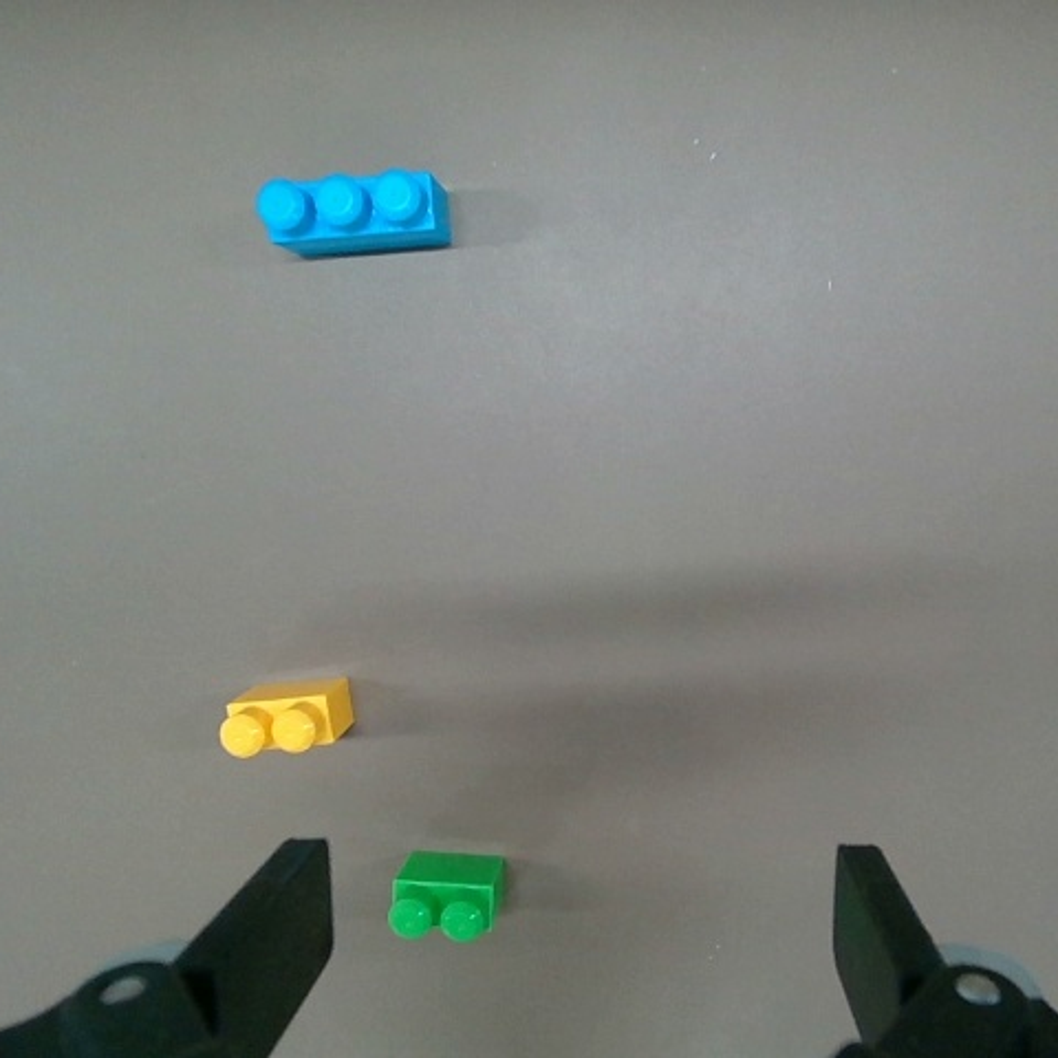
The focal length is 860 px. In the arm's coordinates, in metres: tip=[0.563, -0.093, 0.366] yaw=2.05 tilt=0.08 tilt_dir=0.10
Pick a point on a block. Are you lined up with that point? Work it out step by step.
Block: at (342, 214)
Spot straight below the gripper: (644, 538)
Error right in the image ~ -0.158 m
Error up in the image ~ 0.188 m
Image right, in the arm's axes = (cos(yaw), sin(yaw)) = (cos(2.05), sin(2.05)) = (-0.461, 0.887)
Image up, in the arm's axes = (-sin(yaw), cos(yaw)) = (-0.887, -0.461)
Move = error right * image right + error up * image up = -0.158 * (-0.461, 0.887) + 0.188 * (-0.887, -0.461) = (-0.094, -0.227) m
New position = tip + move = (0.563, -0.093) + (-0.094, -0.227) = (0.469, -0.320) m
Distance to move = sqrt((-0.094)**2 + (-0.227)**2) = 0.246 m
Lined up (within 0.02 m)? 0.246 >= 0.02, so no
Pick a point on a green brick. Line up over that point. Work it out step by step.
Green brick: at (450, 891)
Spot straight below the gripper: (644, 538)
Error right in the image ~ -0.122 m
Error up in the image ~ -0.211 m
Image right, in the arm's axes = (cos(yaw), sin(yaw)) = (cos(2.05), sin(2.05)) = (-0.461, 0.887)
Image up, in the arm's axes = (-sin(yaw), cos(yaw)) = (-0.887, -0.461)
Move = error right * image right + error up * image up = -0.122 * (-0.461, 0.887) + (-0.211) * (-0.887, -0.461) = (0.243, -0.011) m
New position = tip + move = (0.563, -0.093) + (0.243, -0.011) = (0.806, -0.104) m
Distance to move = sqrt(0.243**2 + (-0.011)**2) = 0.243 m
Already lined up (within 0.02 m)? 0.243 >= 0.02, so no
